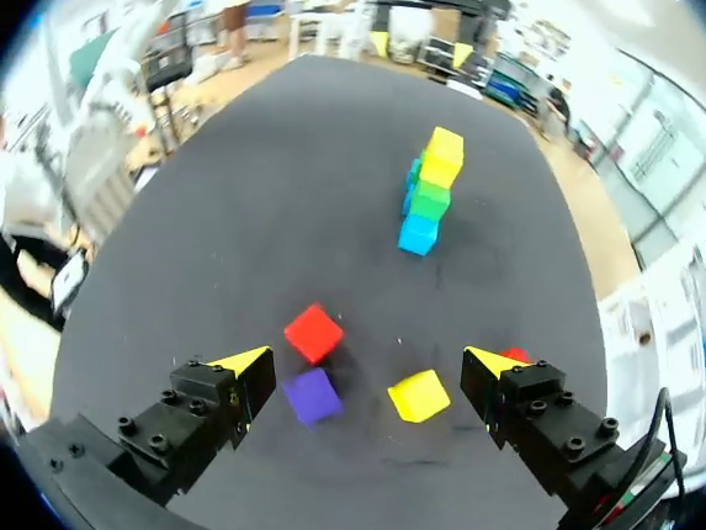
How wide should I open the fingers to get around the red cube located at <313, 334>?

1.4 in.

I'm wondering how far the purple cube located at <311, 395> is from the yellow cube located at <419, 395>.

2.9 in.

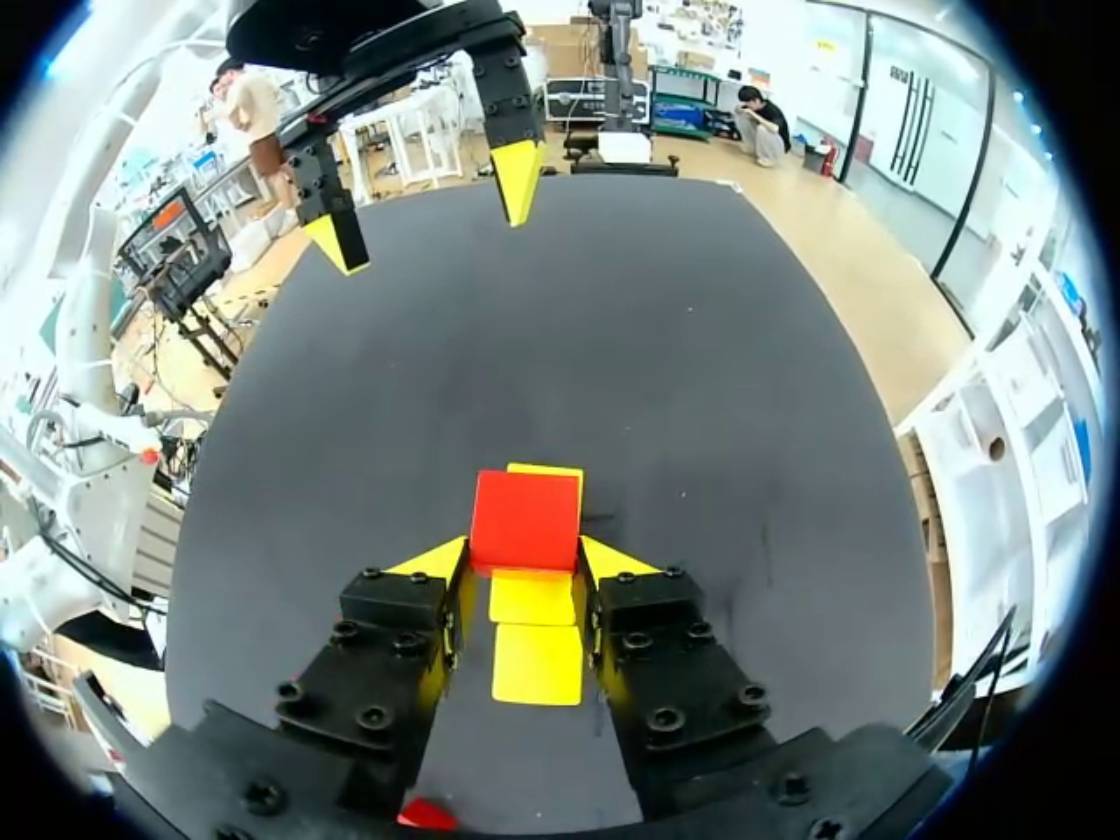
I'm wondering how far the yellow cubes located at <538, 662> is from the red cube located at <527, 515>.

2.2 in.

